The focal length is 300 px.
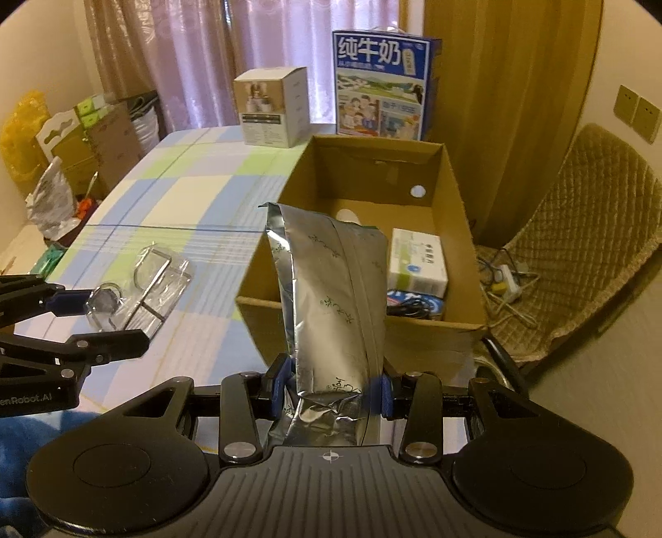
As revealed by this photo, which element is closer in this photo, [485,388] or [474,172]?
[485,388]

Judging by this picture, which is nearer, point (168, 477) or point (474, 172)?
point (168, 477)

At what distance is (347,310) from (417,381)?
0.114 feet

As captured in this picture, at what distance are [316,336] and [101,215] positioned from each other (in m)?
0.74

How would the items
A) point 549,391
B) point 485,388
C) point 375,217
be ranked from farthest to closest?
point 549,391 > point 375,217 > point 485,388

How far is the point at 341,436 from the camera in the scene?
9.6cm

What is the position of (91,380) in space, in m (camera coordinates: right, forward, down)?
(-0.338, 0.331, 0.133)

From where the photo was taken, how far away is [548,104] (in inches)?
22.90

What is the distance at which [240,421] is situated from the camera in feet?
0.22

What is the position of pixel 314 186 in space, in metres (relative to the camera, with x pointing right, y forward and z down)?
(-0.025, 0.497, -0.168)

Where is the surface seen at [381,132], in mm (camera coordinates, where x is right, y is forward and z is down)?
(121, 649, -357)

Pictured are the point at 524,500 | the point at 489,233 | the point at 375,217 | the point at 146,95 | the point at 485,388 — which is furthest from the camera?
the point at 146,95

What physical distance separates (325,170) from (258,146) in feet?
1.00

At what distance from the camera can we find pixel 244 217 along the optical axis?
52.8cm

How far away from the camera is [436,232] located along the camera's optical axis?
47.3 cm

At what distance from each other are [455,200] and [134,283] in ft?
1.15

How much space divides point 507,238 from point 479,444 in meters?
1.13

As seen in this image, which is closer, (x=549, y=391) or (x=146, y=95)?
(x=549, y=391)

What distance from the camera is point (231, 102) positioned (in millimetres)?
1431

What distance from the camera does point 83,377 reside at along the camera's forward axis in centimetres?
11.1

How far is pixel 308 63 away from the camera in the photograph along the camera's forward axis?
1.27 metres

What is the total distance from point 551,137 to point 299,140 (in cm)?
73.0

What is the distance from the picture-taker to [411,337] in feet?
0.82
